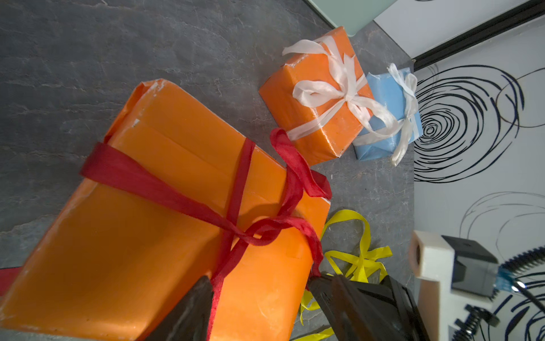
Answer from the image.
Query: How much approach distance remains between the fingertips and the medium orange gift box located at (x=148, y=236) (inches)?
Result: Roughly 0.8 in.
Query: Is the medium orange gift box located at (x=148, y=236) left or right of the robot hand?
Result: Left!
